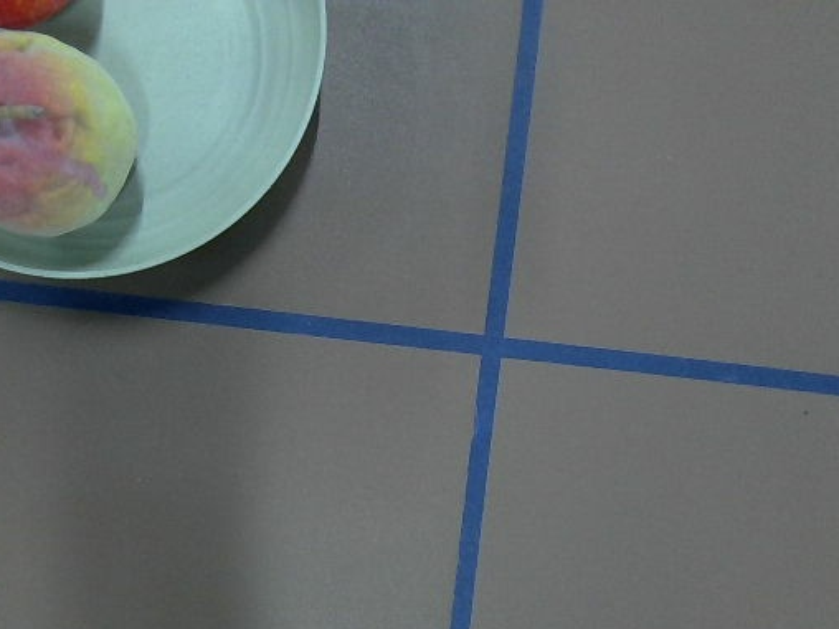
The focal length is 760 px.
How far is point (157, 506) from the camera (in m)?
0.380
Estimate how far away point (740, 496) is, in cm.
39.7
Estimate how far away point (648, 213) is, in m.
0.390
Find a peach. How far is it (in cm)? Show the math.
Location: (43, 174)
Endpoints: (4, 226), (64, 44)
Apparent size = √((64 − 4)² + (226 − 44)²) = 192 px
True size ≈ 7.7 cm
Depth = focal length × true size / apparent size = 760 × 7.7 / 192 = 30.5 cm
